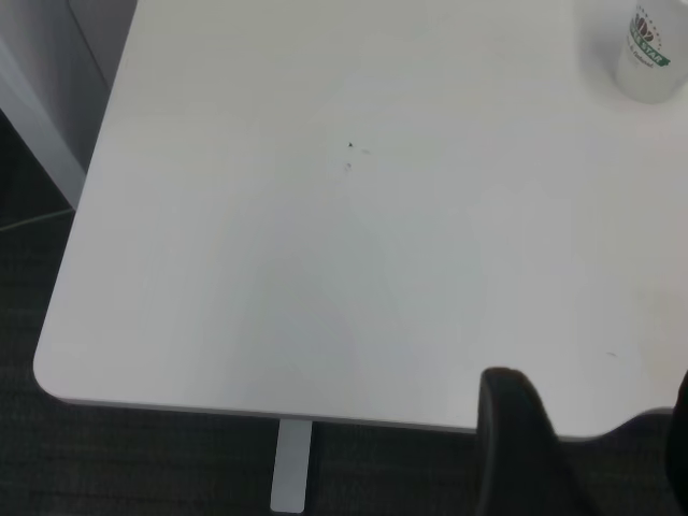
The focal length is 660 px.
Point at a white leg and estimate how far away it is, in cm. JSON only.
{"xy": [290, 475], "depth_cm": 118.1}
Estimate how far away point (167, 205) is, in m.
0.534
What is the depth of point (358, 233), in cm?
52.4
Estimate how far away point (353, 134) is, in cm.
56.4
